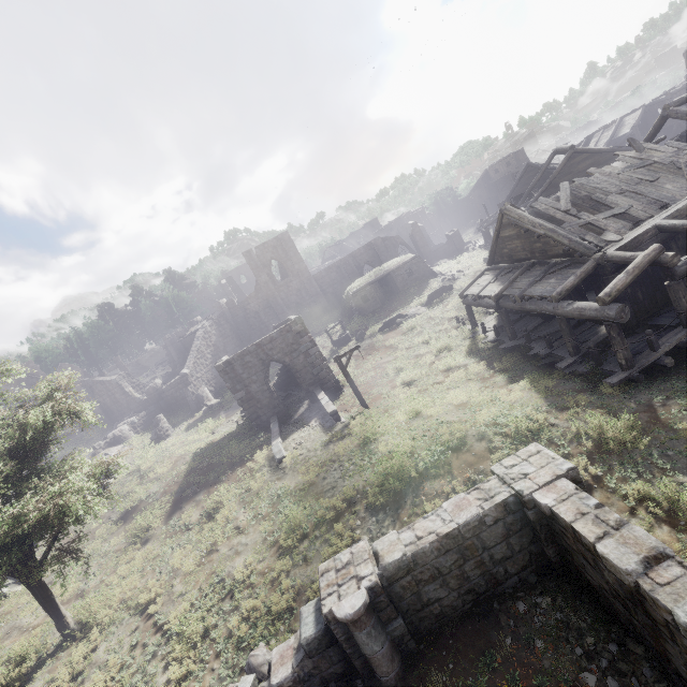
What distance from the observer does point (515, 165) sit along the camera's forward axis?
223 feet

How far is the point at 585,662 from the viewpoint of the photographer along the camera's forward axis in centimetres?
609

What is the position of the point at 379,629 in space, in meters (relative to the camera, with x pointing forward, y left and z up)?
(6.88, -0.72, -5.73)

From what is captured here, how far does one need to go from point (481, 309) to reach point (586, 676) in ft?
71.0

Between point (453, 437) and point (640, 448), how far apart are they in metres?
5.16

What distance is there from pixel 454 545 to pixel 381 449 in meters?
6.13

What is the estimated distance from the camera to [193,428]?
28.6 meters

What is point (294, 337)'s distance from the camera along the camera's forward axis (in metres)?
21.6

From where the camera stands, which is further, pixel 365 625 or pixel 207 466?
pixel 207 466

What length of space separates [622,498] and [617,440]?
1.90m

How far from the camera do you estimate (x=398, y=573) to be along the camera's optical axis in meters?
7.21

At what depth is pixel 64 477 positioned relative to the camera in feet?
33.3

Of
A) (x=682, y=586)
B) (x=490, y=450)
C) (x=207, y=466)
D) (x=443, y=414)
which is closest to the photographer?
(x=682, y=586)

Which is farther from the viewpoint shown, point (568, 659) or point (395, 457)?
point (395, 457)

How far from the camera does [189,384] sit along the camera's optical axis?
32.7 metres

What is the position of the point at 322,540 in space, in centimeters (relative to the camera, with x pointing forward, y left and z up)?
(1119, 68, -642)

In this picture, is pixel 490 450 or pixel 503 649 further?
pixel 490 450

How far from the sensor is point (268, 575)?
10.9 meters

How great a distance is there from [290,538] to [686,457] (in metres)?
11.6

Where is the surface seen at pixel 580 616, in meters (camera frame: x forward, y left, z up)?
(6.52, -4.49, -5.19)

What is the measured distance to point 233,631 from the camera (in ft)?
31.1

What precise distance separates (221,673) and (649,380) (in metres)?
15.1

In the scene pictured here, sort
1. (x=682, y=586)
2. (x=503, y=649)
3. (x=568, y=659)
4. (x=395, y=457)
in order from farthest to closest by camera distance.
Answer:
1. (x=395, y=457)
2. (x=503, y=649)
3. (x=568, y=659)
4. (x=682, y=586)
